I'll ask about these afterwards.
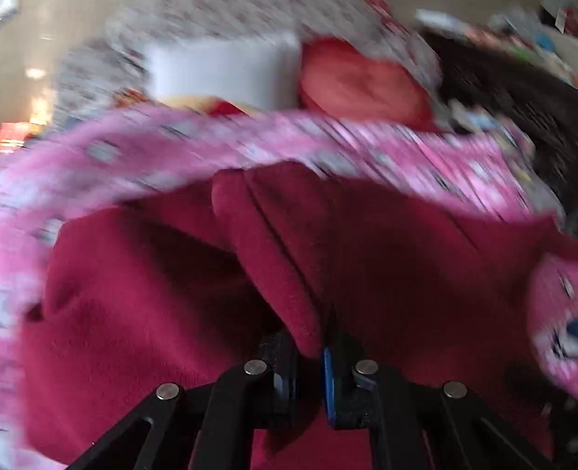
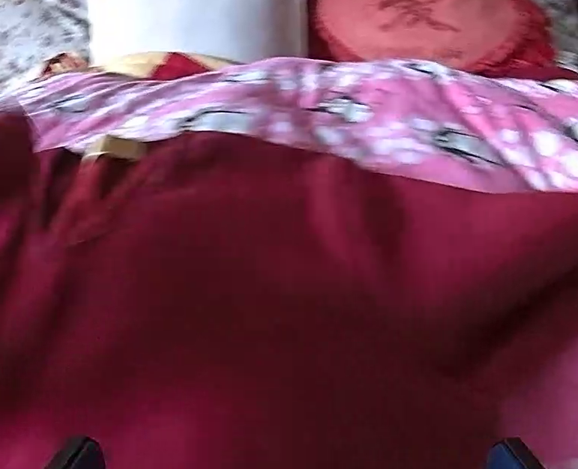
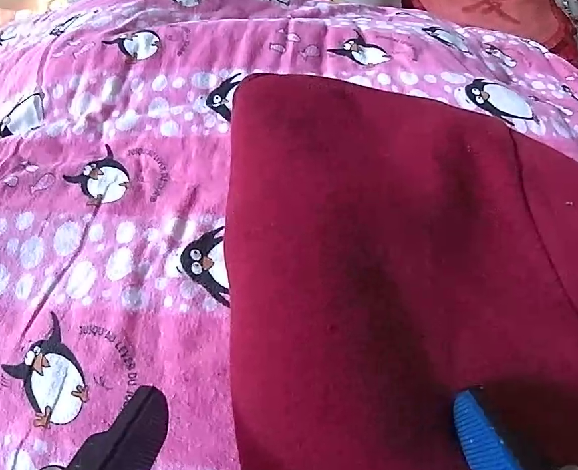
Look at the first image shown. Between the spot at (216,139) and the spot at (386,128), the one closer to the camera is the spot at (216,139).
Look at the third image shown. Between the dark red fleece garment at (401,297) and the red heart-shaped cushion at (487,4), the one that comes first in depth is the dark red fleece garment.
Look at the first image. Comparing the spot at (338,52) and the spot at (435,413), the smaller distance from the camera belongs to the spot at (435,413).
